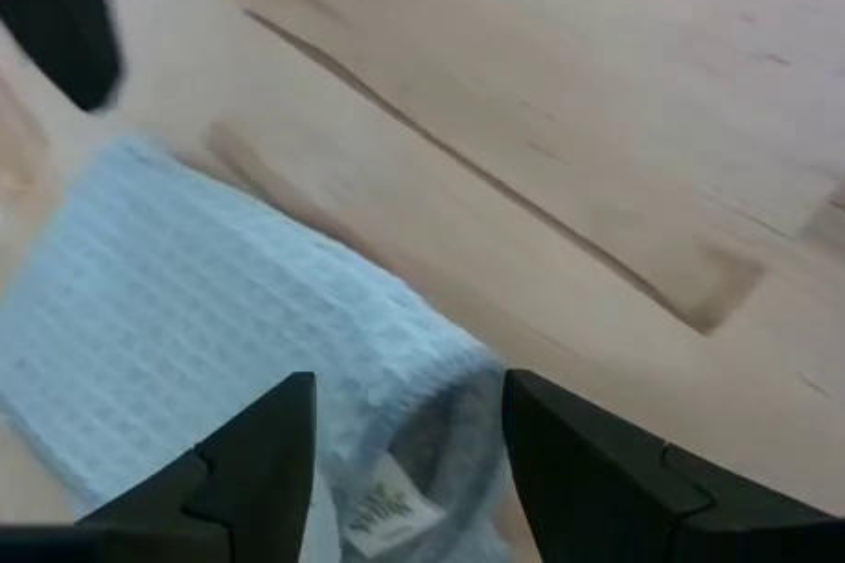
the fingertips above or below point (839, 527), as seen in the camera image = above
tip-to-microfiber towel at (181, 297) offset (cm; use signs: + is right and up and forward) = [-6.0, 0.2, 5.4]
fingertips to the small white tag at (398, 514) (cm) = 3.2
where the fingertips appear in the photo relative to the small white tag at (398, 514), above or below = above
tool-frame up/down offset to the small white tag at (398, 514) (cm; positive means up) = -3.1
